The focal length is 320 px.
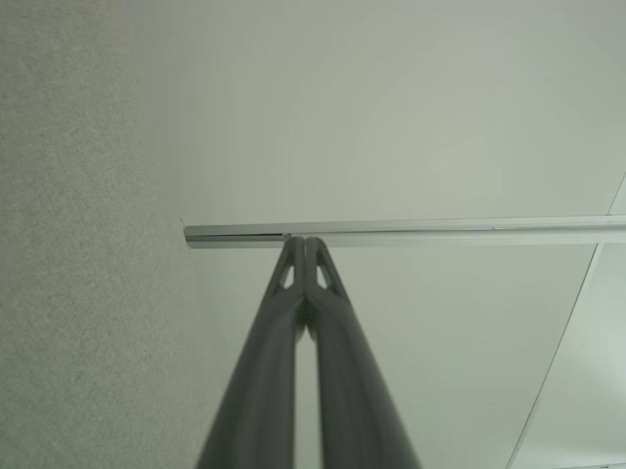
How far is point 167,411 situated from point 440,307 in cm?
66.0

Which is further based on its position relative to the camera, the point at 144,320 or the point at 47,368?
the point at 144,320

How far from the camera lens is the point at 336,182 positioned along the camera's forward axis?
70.5cm

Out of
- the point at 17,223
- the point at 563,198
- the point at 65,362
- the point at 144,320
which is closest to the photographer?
the point at 17,223

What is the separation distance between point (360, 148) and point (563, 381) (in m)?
0.87

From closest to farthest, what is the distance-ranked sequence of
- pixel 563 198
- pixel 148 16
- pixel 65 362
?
pixel 65 362 → pixel 148 16 → pixel 563 198

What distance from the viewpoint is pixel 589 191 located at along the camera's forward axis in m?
0.67

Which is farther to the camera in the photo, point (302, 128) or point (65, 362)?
point (302, 128)

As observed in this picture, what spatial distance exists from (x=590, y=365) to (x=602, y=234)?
42.0cm

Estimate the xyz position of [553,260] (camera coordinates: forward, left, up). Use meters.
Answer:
(0.735, -0.566, -0.062)

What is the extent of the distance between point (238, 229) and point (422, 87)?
1.648 ft

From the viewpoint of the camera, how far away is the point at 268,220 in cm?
74.7

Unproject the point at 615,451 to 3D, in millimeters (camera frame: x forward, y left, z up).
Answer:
(984, -982, -710)

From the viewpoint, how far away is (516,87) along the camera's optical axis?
0.61m

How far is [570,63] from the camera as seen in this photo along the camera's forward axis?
58.8 cm

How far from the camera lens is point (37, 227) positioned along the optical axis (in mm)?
181

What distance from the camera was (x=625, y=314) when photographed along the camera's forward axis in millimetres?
773

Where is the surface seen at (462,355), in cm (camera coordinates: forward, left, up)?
(85.8, -40.3, -32.4)

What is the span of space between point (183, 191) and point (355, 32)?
1.558 ft

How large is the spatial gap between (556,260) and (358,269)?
0.46 metres

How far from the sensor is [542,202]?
2.225 ft

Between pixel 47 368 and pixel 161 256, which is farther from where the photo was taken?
pixel 161 256

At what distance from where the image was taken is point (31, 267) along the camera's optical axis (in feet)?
0.58
